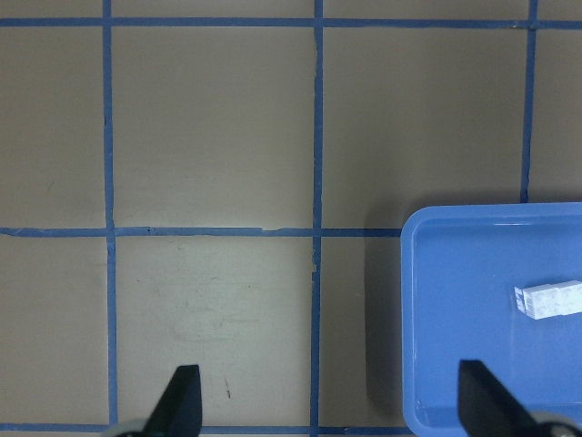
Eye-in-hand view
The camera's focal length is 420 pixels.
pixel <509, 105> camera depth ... 48.8 centimetres.
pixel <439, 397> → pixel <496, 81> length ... 37.7 centimetres.
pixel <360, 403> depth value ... 50.6 centimetres.
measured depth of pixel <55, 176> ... 49.0 centimetres.
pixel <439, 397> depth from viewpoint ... 50.5 centimetres.
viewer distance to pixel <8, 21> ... 47.9 centimetres.
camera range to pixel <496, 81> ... 48.7 centimetres.
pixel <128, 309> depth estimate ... 49.9 centimetres.
